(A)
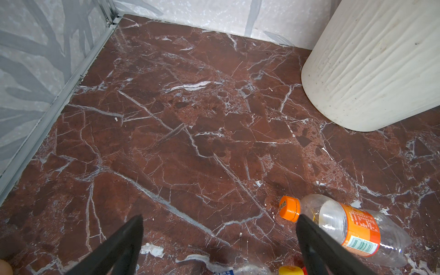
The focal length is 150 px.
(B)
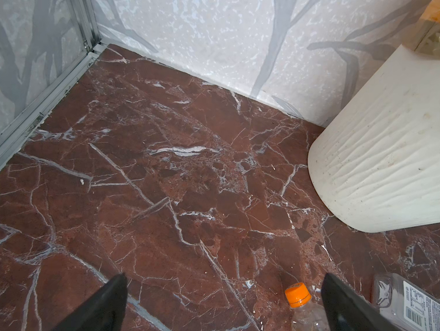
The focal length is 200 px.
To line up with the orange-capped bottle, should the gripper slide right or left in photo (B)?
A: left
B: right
B
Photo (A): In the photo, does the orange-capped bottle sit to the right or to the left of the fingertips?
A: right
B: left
A
